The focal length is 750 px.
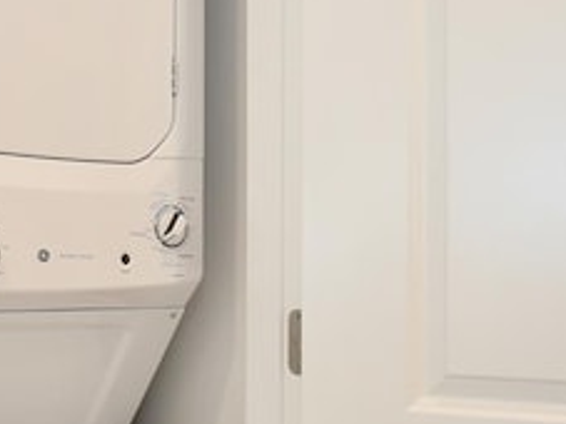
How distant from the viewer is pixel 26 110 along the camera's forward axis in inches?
47.3

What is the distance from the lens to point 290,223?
1321 millimetres

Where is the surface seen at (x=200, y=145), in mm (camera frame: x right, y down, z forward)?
(-166, -124, 1450)

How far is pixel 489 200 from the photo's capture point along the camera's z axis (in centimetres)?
109

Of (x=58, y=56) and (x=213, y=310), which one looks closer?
(x=58, y=56)

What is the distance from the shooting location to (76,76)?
127 centimetres

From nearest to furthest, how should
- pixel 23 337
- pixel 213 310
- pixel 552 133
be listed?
pixel 552 133 < pixel 23 337 < pixel 213 310

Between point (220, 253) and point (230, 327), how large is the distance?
0.51 ft

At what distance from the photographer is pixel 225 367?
1.49 m

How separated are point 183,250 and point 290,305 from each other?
235 millimetres

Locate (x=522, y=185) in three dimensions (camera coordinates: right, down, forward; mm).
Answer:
(317, -31, 1076)

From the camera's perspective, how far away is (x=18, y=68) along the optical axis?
119cm

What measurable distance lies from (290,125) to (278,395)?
475 millimetres

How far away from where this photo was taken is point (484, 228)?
1091mm

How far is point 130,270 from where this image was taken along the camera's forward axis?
4.30 ft

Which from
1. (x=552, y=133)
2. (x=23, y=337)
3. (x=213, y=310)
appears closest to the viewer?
(x=552, y=133)

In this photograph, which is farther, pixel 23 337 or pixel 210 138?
pixel 210 138

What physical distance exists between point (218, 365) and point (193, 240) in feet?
0.91

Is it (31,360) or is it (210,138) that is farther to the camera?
(210,138)

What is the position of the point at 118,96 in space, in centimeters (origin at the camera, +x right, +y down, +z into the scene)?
(-30, -20, 133)

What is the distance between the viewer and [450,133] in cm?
112

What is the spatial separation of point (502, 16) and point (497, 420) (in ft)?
1.83

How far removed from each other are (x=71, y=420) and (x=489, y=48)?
100 centimetres
